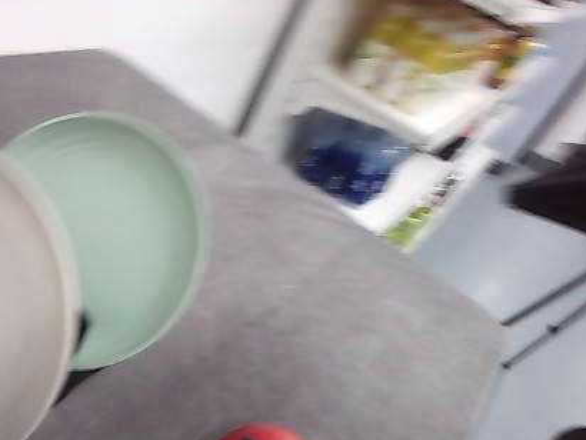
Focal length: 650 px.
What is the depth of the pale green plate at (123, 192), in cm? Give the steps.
Actual span: about 18.7 cm
Edge pixels: (84, 113), (156, 339)
Apparent span = sqrt((156 - 84)^2 + (339 - 113)^2) = 237 px
Depth = focal length * actual span / apparent span = 650 * 18.7 / 237 = 51.3 cm
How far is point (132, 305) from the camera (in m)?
0.52
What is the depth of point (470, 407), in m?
0.72
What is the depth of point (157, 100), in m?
1.04
